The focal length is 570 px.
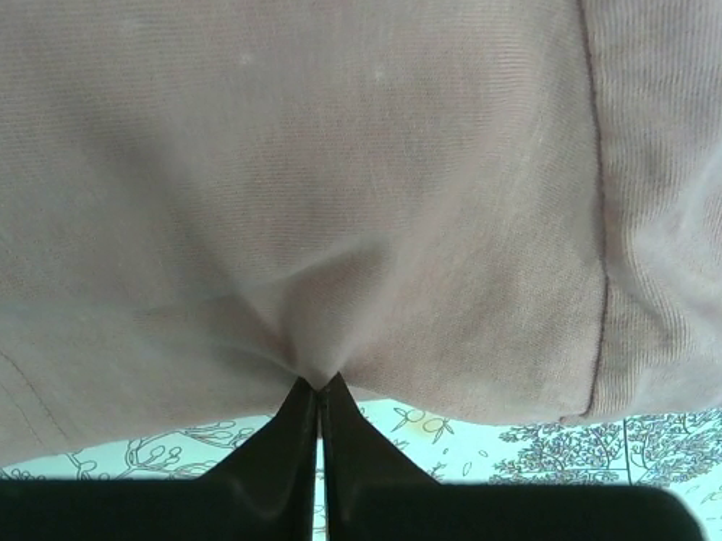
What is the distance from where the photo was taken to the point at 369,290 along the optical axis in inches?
5.00

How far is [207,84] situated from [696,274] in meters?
0.11

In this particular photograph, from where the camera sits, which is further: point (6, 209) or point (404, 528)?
point (6, 209)

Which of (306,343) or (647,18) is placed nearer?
(647,18)

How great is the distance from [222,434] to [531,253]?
97 millimetres

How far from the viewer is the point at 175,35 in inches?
3.56

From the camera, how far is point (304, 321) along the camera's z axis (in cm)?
13.0

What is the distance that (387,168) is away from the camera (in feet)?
0.37

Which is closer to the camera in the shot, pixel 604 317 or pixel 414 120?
pixel 414 120

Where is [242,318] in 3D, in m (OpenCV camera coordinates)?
(-0.027, 0.011, 0.129)

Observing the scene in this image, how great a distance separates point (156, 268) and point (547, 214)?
8.3 centimetres

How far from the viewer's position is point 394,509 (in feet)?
0.10

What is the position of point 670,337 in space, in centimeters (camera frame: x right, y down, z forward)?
(7.4, 1.6, 14.0)

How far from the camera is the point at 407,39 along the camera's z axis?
0.10m

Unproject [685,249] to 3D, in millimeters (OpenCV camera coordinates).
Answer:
(71, -4, 129)

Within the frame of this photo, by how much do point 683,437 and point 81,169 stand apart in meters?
0.21

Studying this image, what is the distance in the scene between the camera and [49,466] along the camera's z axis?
0.15 m

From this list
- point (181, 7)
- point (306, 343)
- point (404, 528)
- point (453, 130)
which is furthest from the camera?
point (306, 343)

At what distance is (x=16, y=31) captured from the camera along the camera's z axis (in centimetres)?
8.6

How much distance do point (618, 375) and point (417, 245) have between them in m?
0.07

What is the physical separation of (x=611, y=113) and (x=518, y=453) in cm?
12.3

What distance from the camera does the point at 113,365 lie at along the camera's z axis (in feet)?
0.43

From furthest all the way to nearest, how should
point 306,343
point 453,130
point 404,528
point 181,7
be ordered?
point 306,343
point 453,130
point 181,7
point 404,528
